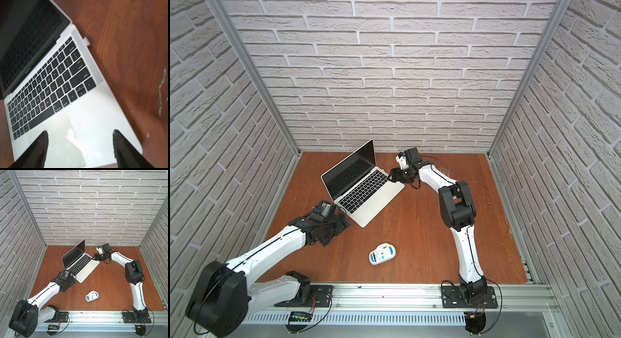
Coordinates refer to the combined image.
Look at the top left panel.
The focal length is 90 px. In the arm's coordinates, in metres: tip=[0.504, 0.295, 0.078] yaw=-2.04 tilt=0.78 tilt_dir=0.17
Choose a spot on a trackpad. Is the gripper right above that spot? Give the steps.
Trackpad: at (60, 139)
Going straight down, the gripper lands at: (100, 123)
Offset right in the image ≈ -0.079 m
Offset up in the image ≈ -0.038 m
Image right, in the arm's axes = (cos(yaw), sin(yaw)) = (cos(-2.04), sin(-2.04)) = (-0.452, -0.892)
Image up, in the arm's axes = (-sin(yaw), cos(yaw)) = (0.892, -0.452)
Move = offset right × image right + offset up × image up = -0.079 × (-0.452, -0.892) + (-0.038) × (0.892, -0.452) = (0.002, 0.088) m
New position = tip + move = (0.504, 0.295) + (0.002, 0.088) = (0.506, 0.383) m
Length of the move = √(0.002² + 0.088²) = 0.088 m
Lined up (within 0.02 m)? 0.088 ≥ 0.02, so no
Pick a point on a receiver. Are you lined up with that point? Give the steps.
Receiver: at (86, 41)
Going straight down, the gripper lands at: (100, 123)
Offset right in the image ≈ -0.020 m
Offset up in the image ≈ 0.126 m
Image right, in the arm's axes = (cos(yaw), sin(yaw)) = (cos(-2.04), sin(-2.04)) = (-0.452, -0.892)
Image up, in the arm's axes = (-sin(yaw), cos(yaw)) = (0.892, -0.452)
Move = offset right × image right + offset up × image up = -0.020 × (-0.452, -0.892) + 0.126 × (0.892, -0.452) = (0.121, -0.039) m
New position = tip + move = (0.504, 0.295) + (0.121, -0.039) = (0.625, 0.256) m
Length of the move = √(0.121² + (-0.039)²) = 0.127 m
Lined up (within 0.02 m)? 0.127 ≥ 0.02, so no
